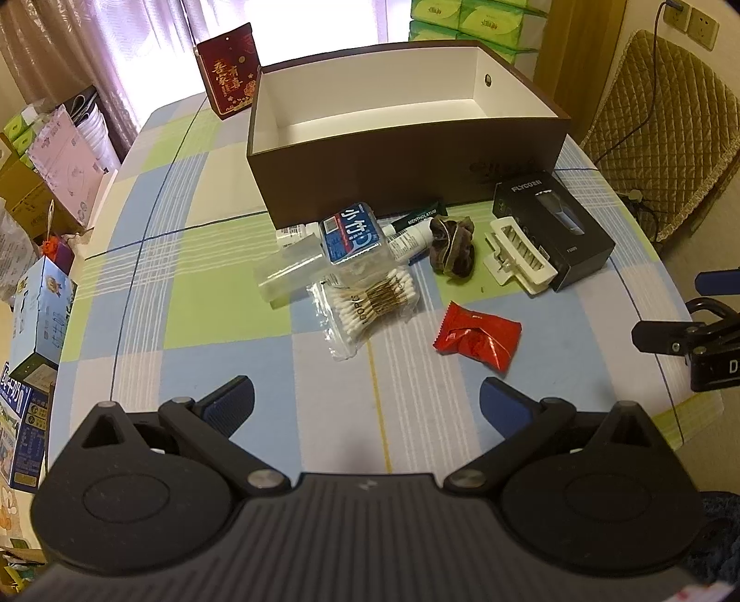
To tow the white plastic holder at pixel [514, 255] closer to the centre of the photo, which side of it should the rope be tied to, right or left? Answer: left
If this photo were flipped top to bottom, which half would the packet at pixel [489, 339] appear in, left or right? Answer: right
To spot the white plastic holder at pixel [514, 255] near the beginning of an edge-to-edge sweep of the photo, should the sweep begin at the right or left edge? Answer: right
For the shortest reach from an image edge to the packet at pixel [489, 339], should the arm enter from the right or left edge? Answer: right
